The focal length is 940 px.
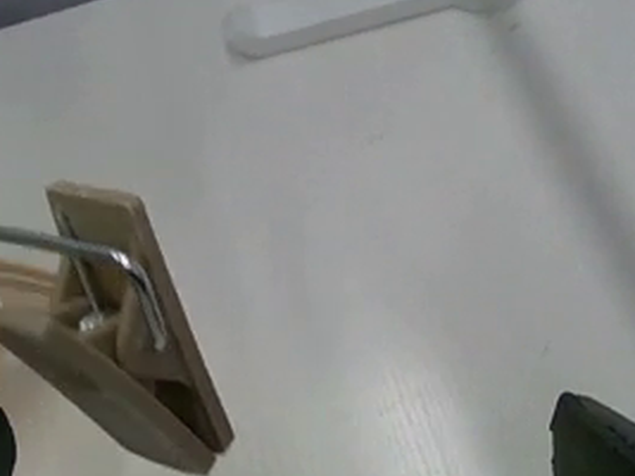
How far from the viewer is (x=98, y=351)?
146 mm

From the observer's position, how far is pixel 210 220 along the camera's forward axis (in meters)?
0.599

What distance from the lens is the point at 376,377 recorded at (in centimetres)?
52.3

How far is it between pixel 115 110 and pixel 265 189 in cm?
13.5

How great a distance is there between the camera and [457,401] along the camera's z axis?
0.509 m

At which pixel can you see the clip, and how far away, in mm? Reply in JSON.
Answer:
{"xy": [129, 353], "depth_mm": 145}

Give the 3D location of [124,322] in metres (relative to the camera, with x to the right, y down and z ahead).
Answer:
(-0.030, 0.013, 0.146)

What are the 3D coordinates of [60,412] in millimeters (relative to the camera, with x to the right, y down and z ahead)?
(-149, 102, 538)

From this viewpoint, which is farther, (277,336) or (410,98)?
(410,98)

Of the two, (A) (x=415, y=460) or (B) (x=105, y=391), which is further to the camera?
(A) (x=415, y=460)

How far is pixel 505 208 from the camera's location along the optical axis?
573mm

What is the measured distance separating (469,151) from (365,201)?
0.074 meters

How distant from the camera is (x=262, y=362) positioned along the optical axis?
1.767ft

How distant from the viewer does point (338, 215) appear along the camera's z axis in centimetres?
58.8

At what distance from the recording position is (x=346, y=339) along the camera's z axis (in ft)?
1.769

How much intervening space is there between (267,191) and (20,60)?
0.776ft

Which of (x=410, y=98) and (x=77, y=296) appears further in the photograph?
(x=410, y=98)

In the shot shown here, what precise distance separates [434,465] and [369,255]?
0.449 feet
